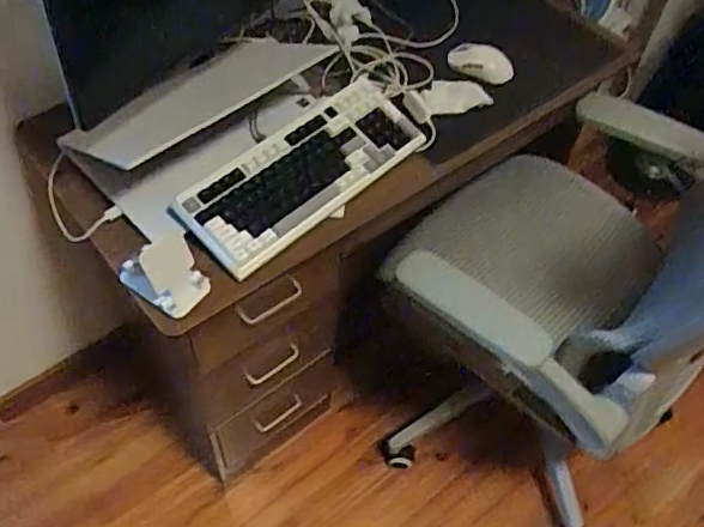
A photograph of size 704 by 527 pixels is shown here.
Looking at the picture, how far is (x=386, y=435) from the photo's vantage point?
146.4 centimetres

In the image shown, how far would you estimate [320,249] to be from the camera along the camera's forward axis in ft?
3.14

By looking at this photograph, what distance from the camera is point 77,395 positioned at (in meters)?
1.51

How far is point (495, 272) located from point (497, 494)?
0.46 meters

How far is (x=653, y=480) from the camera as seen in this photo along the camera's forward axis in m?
1.45

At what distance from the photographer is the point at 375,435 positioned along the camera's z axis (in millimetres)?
1466

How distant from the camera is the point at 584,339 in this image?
97.7 cm

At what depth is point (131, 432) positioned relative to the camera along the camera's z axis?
148.9cm

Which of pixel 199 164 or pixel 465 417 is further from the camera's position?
pixel 465 417

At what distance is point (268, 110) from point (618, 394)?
0.67 m

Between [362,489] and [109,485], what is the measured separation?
1.763 ft

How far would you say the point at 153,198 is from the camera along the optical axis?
3.499 ft

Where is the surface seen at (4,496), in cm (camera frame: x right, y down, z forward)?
(-72.7, 48.7, 141.5)

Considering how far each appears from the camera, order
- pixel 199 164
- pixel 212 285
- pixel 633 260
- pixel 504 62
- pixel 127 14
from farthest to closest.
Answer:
pixel 633 260 > pixel 504 62 > pixel 199 164 > pixel 212 285 > pixel 127 14

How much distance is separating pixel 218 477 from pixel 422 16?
3.338 feet

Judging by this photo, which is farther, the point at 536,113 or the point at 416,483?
the point at 416,483

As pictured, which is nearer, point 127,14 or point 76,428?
point 127,14

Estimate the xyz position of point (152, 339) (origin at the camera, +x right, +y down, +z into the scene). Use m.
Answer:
(-0.445, 0.170, 1.510)

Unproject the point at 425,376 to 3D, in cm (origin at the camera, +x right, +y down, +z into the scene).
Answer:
(15.8, 24.3, 145.3)

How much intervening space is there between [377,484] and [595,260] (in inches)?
25.59

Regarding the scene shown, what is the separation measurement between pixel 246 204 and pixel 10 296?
676 mm

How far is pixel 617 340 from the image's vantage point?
3.144 feet

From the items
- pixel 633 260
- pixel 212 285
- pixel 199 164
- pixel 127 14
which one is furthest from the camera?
pixel 633 260
